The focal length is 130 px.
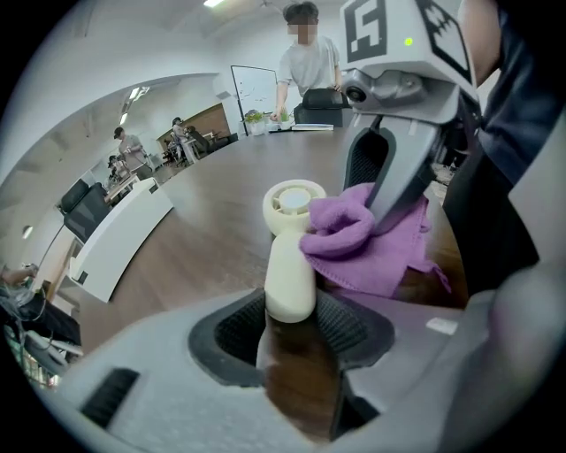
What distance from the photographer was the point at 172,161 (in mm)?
3963

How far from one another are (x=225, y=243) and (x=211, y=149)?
3.596 m

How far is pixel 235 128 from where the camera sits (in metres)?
3.052

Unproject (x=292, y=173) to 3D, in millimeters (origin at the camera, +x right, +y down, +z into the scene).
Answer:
(9, -103, 268)

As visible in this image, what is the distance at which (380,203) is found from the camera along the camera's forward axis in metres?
0.088

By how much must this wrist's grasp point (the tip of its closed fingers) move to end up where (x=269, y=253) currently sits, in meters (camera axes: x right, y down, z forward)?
(-0.029, -0.020, 0.035)

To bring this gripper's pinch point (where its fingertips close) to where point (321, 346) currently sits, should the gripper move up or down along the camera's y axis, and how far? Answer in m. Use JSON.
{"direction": "down", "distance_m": 0.042}

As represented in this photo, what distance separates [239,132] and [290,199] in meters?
3.897

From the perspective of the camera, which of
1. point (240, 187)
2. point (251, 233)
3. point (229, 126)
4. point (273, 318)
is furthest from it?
point (229, 126)

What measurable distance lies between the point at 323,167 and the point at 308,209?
19.2 centimetres

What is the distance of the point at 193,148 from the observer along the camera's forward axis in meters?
3.017

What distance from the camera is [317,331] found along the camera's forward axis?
0.089 meters

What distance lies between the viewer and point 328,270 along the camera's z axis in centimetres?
9.7

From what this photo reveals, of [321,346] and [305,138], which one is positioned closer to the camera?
[321,346]

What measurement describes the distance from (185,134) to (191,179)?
3814 mm

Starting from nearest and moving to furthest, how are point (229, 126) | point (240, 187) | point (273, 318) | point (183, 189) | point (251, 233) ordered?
point (273, 318)
point (251, 233)
point (240, 187)
point (183, 189)
point (229, 126)

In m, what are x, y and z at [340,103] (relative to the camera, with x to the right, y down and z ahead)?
(0.414, -0.953, 0.813)

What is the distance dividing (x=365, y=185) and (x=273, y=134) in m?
0.679

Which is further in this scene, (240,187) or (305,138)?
(305,138)

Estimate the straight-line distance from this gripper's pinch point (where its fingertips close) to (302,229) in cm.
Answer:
4.9

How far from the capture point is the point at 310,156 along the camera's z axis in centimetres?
33.0

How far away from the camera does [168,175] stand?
3.184 metres

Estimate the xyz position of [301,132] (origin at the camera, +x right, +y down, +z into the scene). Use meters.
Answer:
(0.065, -0.455, 0.590)

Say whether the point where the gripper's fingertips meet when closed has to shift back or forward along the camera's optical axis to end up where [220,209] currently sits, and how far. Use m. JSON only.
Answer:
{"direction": "forward", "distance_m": 0.106}

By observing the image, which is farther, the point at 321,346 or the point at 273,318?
the point at 273,318

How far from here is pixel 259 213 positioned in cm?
19.3

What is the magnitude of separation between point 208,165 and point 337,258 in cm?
51.1
